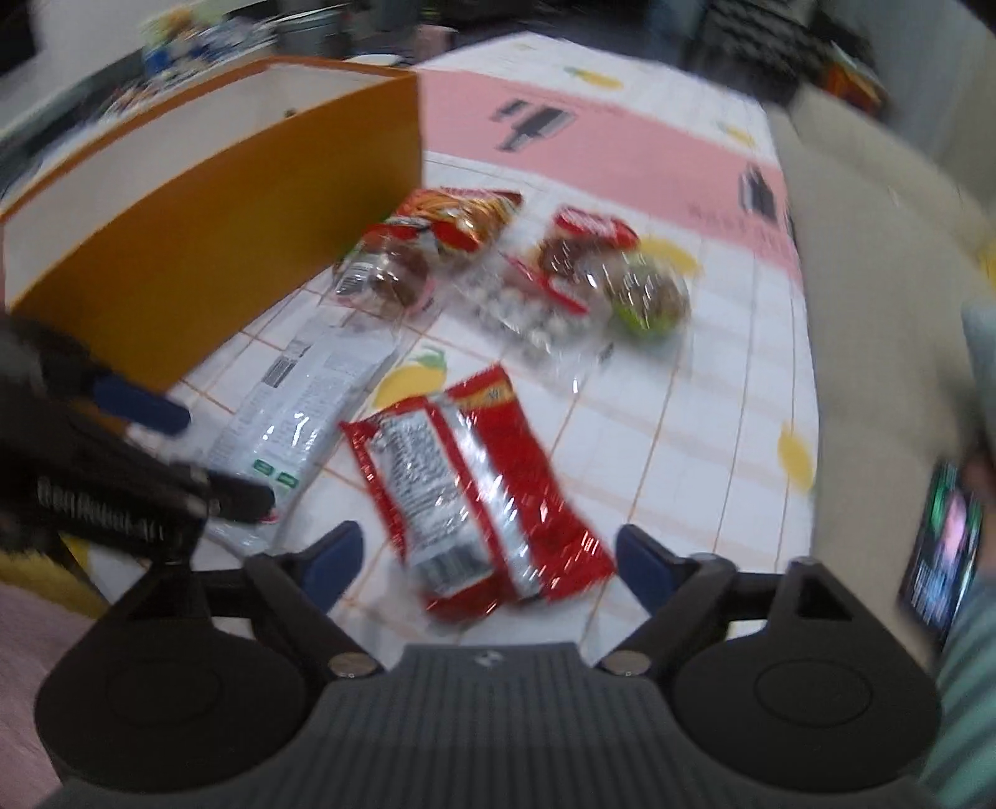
Jaw opening for the red snack bag at 482,526 (cm)? Digits only.
=> 7.7
i need the depth for the red snack bag at 482,526
I need it in cm. Digits only.
=> 18.8
